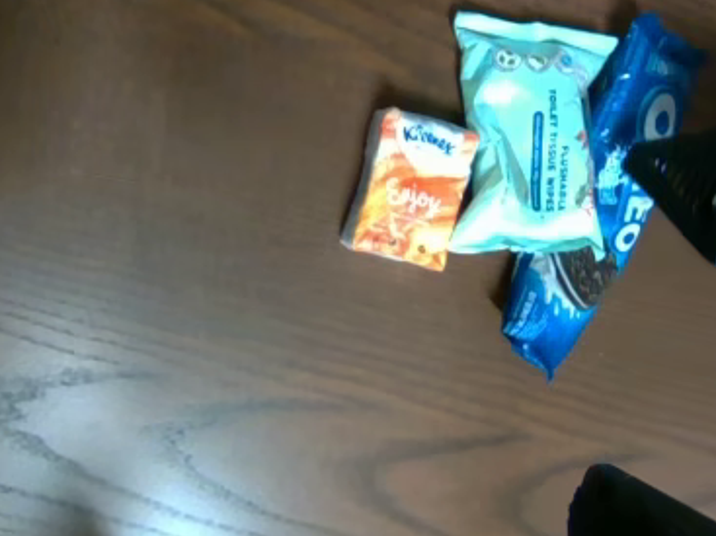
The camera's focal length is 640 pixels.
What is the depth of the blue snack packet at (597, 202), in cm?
33.6
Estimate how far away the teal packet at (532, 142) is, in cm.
32.8
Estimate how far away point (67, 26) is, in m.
0.31
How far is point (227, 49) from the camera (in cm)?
32.0
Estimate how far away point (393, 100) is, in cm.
33.6
